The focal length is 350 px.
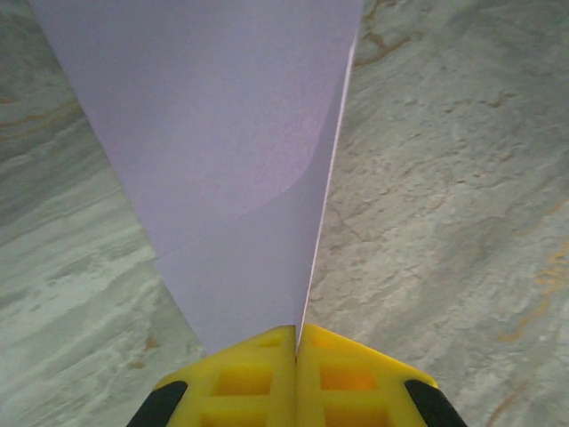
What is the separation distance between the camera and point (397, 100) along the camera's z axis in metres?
0.126

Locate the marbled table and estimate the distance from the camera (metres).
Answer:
[444, 178], 0.128 metres

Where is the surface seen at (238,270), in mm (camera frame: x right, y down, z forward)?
(-16, 19, 114)

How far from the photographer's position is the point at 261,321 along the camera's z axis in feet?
0.375

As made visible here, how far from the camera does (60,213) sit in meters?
0.106

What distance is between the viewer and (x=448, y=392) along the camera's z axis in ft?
0.406

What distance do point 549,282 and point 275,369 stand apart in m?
0.122

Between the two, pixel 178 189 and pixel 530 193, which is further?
pixel 530 193

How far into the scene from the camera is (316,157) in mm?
121

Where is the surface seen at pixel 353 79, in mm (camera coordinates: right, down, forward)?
(23, -48, 124)

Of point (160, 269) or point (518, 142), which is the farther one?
point (518, 142)

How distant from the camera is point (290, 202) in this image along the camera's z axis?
0.119m

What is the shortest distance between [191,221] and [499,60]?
0.131 metres

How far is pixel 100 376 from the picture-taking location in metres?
0.105

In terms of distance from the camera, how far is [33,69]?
10.7 cm

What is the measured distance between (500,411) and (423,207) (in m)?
0.080
